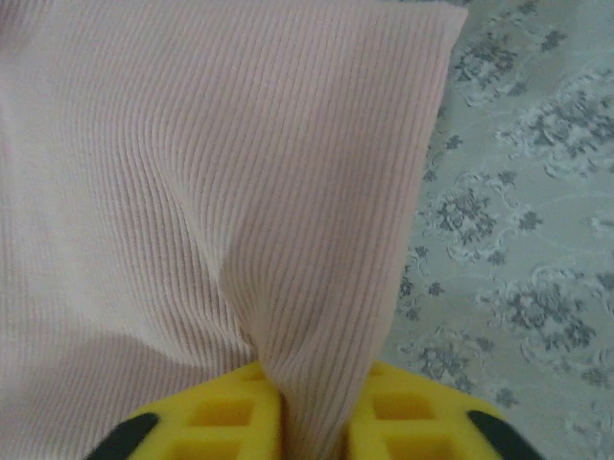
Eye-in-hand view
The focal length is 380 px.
What distance is the spot at pixel 459,176 from the camera at in m?
=> 0.28
How much farther than the spot at pixel 380,368 is the spot at pixel 456,310 from the camera in m?
=> 0.19
What depth does the camera see the spot at pixel 459,113 at in m?
=> 0.29
depth from camera for the spot at pixel 518,254
(Unit: m)
=> 0.24
